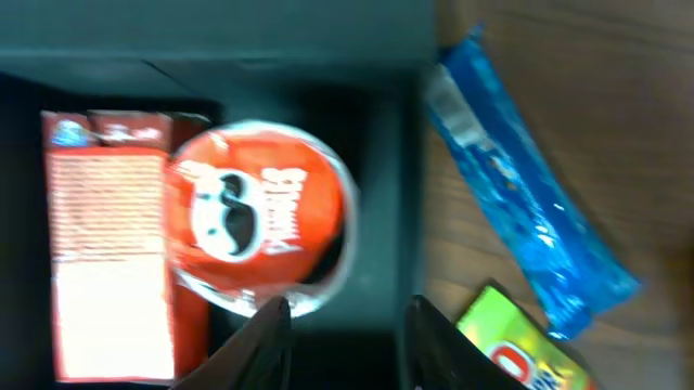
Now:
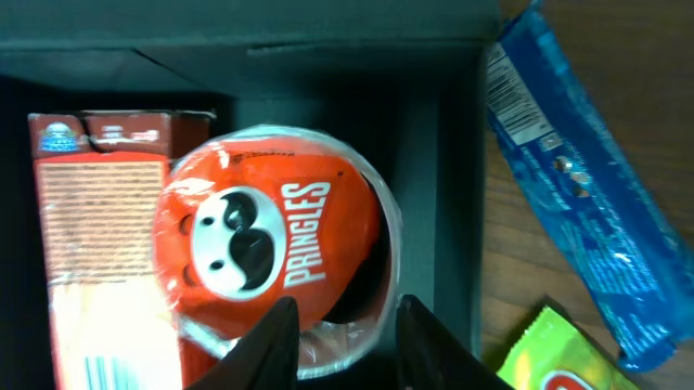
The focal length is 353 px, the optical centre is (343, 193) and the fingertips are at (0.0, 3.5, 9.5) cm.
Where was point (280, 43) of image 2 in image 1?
[266, 60]
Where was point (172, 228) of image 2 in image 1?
[176, 200]
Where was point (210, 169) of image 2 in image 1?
[208, 154]
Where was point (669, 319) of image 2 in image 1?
[583, 292]
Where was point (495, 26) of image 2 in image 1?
[433, 51]
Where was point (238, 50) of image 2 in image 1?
[230, 64]
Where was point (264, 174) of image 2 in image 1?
[251, 161]
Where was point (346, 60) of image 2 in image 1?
[318, 74]
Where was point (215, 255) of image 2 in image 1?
[210, 223]
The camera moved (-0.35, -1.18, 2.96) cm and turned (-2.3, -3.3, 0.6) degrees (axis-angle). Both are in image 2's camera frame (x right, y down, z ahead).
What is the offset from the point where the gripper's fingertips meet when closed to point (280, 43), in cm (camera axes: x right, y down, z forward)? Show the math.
Same point in image 1: (266, 60)
Lens distortion: small
With the camera's turn undone = (266, 60) rotated by (2.3, 3.3, -0.6) degrees = (285, 46)
Disparity in x = 285 - 280 = 5 px, too small to triangulate
Estimated depth ~ 11.8 cm
Right of the camera = (x - centre x) * depth / focal length = (280 - 343) * 11.8 / 353 = -2.1 cm
Down from the camera = (y - centre y) * depth / focal length = (43 - 193) * 11.8 / 353 = -5.0 cm
From the fingertips = (right, down, depth) - fingertips = (-2.1, -5.0, 11.8) - (0.0, 3.5, 9.5) = (-2.1, -8.5, 2.3) cm
Would the fingertips close on that exact spot? no
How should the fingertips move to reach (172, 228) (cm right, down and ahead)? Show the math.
Same point in image 1: (176, 200)
Lens distortion: small
With the camera's turn undone = (176, 200) rotated by (2.3, 3.3, -0.6) degrees = (200, 187)
Disparity in y = 187 - 228 = -41 px
Pixels from centre = 187 - 193 = -6 px
Depth = (focal length * move down - pixels from centre * move ahead) / disparity = (353 * (-1.18) - (-6) * 2.96) / (-41) = (-416.54 - (-17.76)) / (-41) = -398.78 / (-41) = 9.7 cm
Right of the camera = (x - centre x) * depth / focal length = (172 - 343) * 9.7 / 353 = -4.7 cm
Down from the camera = (y - centre y) * depth / focal length = (228 - 193) * 9.7 / 353 = 1.0 cm
From the fingertips = (right, down, depth) - fingertips = (-4.7, 1.0, 9.7) - (0.0, 3.5, 9.5) = (-4.7, -2.5, 0.2) cm
Would the fingertips close on that exact spot? no
